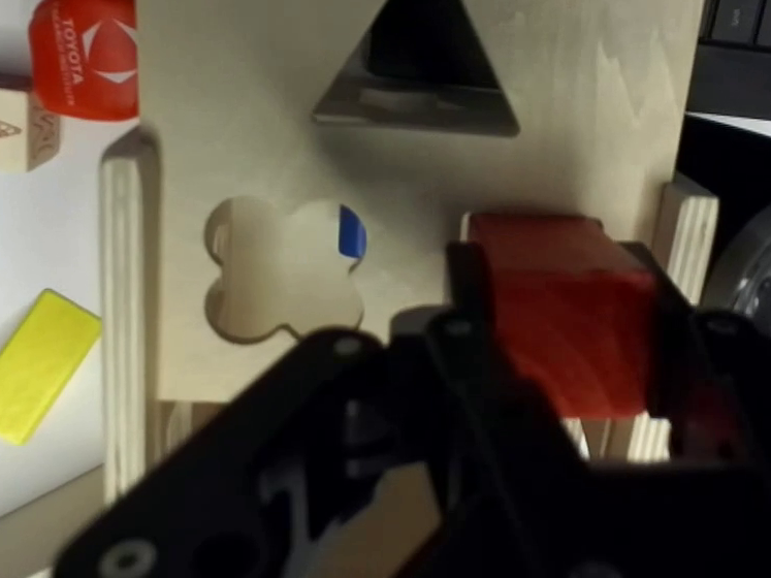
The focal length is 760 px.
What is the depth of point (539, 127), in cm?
17.2
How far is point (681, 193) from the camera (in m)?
0.17
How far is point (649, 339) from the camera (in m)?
0.14
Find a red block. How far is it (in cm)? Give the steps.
Position in the image: (571, 285)
Edge pixels: (495, 315), (652, 319)
Apparent size = sqrt((652 - 495)^2 + (319 - 315)^2) = 157 px
Actual size: about 2.9 cm
Depth = focal length * actual size / apparent size = 760 * 2.9 / 157 = 14.0 cm
